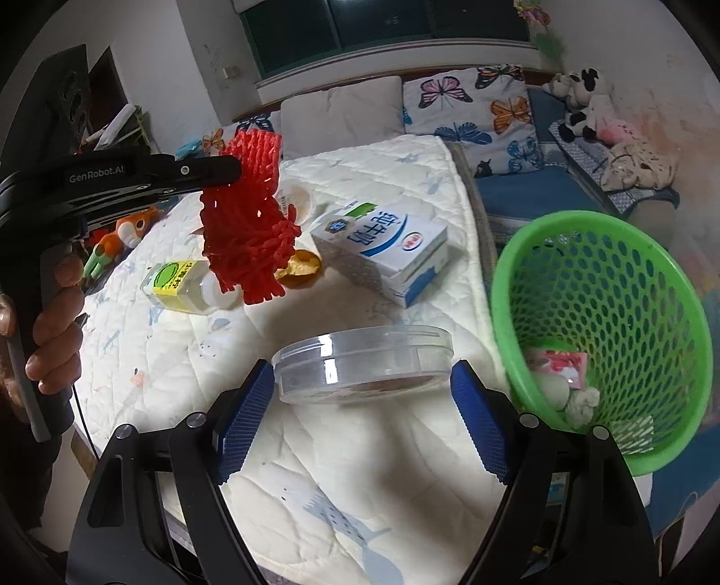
Q: How far from the camera would you say pixel <474, 139> is in mm? Just the number.
A: 913
Q: What's the z-distance of pixel <326, 483> from the camera in mm? Just the number.
A: 139
Q: Compute the depth of pixel <187, 331> in camera coordinates. In mm, please. Just the number.
A: 267
Q: whether pixel <573, 353> is farther from the viewer than pixel <299, 92>
A: No
Q: Using depth, how far is pixel <474, 139> from pixel <573, 353> in mm? Just the number.
A: 911
